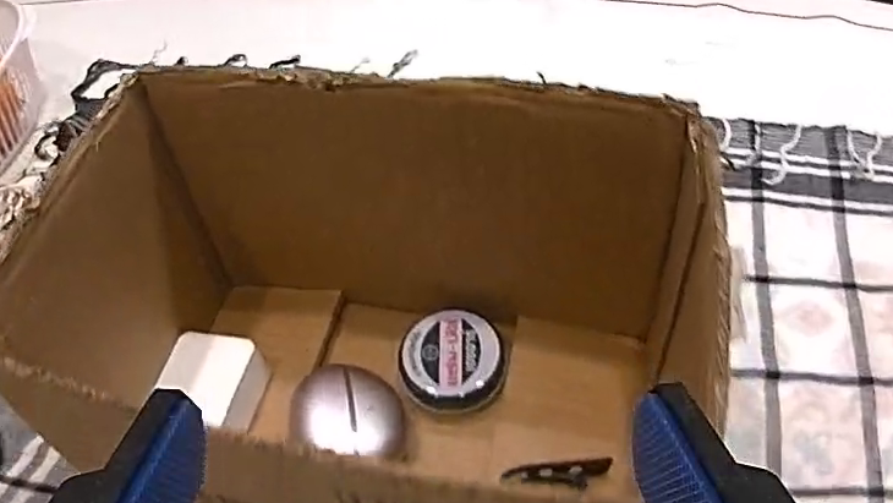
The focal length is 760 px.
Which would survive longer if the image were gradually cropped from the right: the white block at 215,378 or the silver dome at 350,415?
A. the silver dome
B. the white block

B.

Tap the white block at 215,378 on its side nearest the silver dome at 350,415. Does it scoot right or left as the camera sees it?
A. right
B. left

B.

